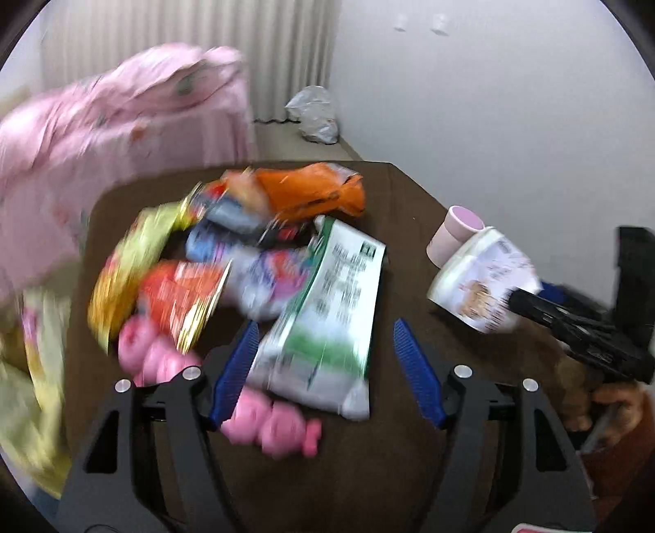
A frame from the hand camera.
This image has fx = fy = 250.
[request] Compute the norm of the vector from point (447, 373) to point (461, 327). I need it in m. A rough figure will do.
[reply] 0.18 metres
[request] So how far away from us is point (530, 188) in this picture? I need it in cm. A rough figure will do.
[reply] 51 centimetres
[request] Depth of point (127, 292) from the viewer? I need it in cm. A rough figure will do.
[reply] 15 centimetres
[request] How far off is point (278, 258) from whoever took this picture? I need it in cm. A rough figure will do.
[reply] 20 centimetres
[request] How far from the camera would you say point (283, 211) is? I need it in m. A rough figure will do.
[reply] 0.24 metres
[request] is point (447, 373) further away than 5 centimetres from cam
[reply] yes
